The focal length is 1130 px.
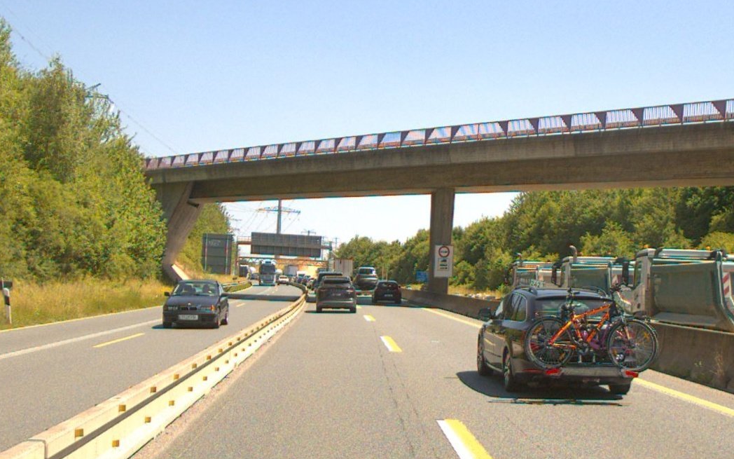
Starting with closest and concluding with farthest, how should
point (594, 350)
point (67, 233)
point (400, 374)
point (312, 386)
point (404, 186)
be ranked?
point (594, 350), point (312, 386), point (400, 374), point (67, 233), point (404, 186)

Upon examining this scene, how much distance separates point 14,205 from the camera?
4449 centimetres

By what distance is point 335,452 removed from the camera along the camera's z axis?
10009 millimetres

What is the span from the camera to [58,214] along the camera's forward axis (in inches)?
1964

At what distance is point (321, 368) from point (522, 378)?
492cm

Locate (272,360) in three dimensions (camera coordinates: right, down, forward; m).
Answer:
(-1.76, 2.31, 20.84)

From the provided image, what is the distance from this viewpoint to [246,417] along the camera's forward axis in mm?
12358

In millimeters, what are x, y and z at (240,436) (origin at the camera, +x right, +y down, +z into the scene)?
(-1212, 1897, 10801)

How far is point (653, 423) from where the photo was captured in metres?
12.2

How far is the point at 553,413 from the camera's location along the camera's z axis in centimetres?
1324

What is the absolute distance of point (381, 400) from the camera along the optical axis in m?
14.2

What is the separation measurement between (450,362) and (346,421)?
8.95 meters

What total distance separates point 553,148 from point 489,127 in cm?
536

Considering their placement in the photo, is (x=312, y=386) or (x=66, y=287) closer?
(x=312, y=386)

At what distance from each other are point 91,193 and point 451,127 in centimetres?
2278

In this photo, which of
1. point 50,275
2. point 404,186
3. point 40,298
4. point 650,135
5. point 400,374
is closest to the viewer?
point 400,374

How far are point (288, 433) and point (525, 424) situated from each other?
265 centimetres

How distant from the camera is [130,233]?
75.0 meters

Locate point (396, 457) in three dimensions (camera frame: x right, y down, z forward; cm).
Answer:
(25, 186, 958)

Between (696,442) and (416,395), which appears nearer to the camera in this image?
(696,442)

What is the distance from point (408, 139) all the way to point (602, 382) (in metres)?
58.1

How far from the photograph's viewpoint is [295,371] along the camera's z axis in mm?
18579

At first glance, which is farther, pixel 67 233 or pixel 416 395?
pixel 67 233
